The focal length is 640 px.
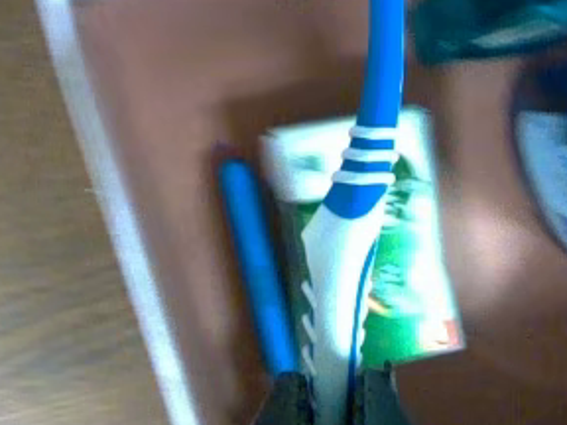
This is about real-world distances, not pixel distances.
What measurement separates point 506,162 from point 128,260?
0.161 meters

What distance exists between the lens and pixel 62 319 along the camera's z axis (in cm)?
23.8

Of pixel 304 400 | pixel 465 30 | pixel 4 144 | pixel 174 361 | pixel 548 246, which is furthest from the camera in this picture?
pixel 548 246

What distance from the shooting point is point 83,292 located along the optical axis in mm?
238

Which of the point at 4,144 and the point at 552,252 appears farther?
the point at 552,252

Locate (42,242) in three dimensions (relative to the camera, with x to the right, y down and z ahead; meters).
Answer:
(-0.085, 0.010, 0.235)

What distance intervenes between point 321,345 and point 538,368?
201 mm

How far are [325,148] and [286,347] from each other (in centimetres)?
7.2

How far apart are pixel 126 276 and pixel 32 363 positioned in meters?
0.045

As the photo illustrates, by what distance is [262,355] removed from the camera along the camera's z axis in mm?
244

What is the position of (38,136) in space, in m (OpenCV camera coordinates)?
(-0.085, -0.027, 0.231)

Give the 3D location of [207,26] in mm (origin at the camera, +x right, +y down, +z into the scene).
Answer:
(-27, -67, 230)

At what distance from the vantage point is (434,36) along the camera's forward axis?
0.220 m

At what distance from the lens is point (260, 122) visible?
0.235 metres

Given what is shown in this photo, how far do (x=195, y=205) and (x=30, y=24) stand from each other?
3.34 inches

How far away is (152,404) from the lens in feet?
0.802

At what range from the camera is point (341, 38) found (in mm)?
235

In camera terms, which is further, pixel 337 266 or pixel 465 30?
pixel 465 30

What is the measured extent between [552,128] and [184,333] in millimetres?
150

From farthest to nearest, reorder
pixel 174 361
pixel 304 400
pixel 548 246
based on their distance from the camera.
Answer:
pixel 548 246 → pixel 174 361 → pixel 304 400

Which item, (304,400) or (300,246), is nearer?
(304,400)

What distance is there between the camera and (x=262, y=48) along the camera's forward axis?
232 millimetres

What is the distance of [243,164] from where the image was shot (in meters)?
0.228
